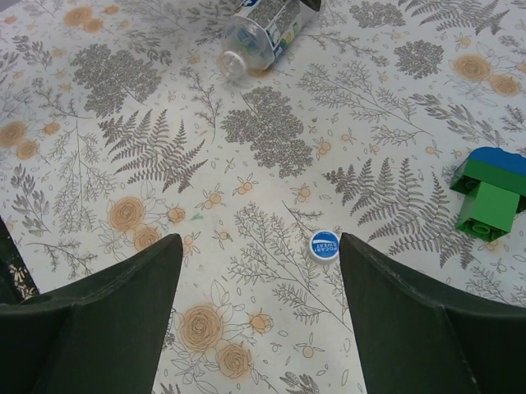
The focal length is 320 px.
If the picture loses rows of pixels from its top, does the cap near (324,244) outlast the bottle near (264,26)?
Yes.

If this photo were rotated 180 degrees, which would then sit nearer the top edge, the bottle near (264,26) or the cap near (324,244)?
The cap.

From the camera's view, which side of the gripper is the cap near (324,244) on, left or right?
Right.

